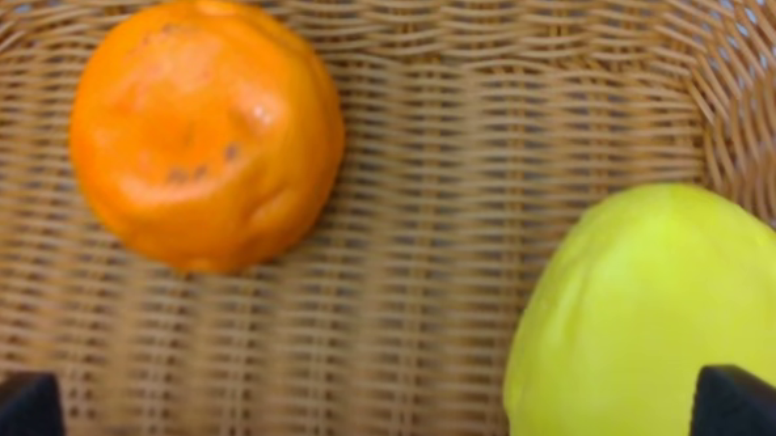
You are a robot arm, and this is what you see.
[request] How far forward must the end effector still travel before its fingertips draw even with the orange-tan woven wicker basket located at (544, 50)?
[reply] Roughly 15.3 centimetres
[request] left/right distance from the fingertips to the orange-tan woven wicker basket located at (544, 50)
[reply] Right: 5.6 centimetres
